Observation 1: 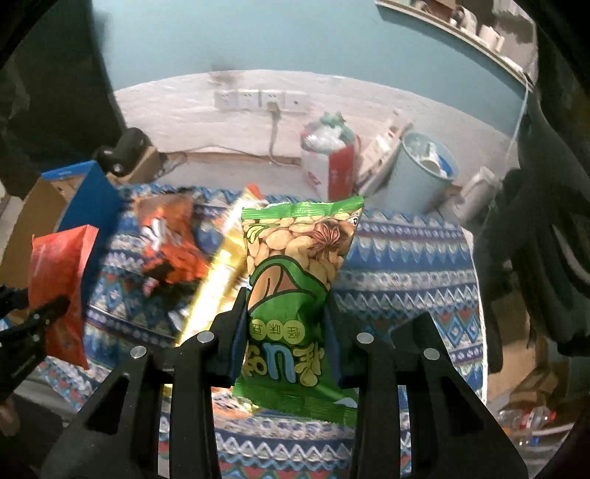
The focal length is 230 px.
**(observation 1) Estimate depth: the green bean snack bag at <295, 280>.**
around 10.2 centimeters

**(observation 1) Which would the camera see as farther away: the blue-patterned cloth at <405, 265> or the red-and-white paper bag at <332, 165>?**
the red-and-white paper bag

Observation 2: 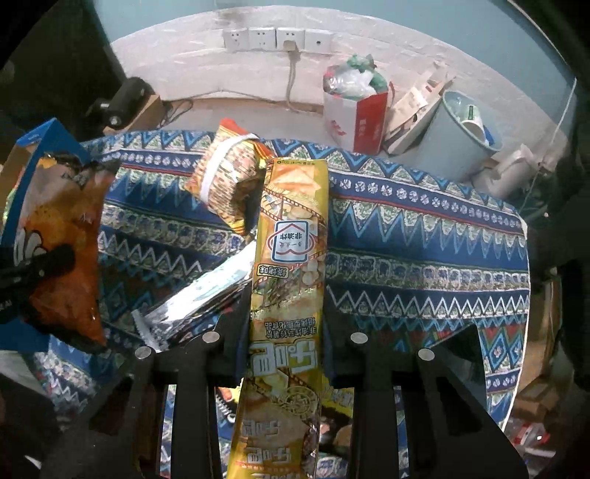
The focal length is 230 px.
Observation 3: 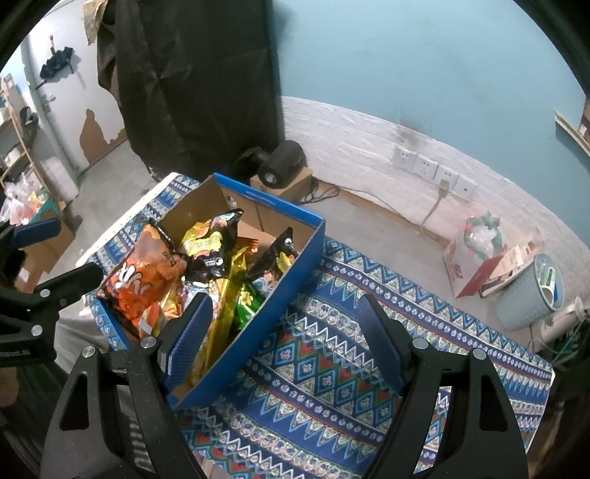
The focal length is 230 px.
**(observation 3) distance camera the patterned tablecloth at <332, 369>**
around 27.9 centimeters

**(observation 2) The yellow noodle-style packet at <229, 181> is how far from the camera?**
around 17.1 centimeters

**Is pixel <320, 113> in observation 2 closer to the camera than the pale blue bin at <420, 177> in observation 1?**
nope

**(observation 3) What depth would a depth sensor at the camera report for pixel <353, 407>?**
around 24.6 centimeters

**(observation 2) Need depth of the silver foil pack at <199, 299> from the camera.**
around 17.3 centimeters

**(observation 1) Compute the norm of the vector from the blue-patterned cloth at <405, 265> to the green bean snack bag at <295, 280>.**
around 27.8 centimeters

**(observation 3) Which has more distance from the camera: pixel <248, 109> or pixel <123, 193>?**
pixel <123, 193>

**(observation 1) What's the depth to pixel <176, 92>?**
around 67.4 centimeters

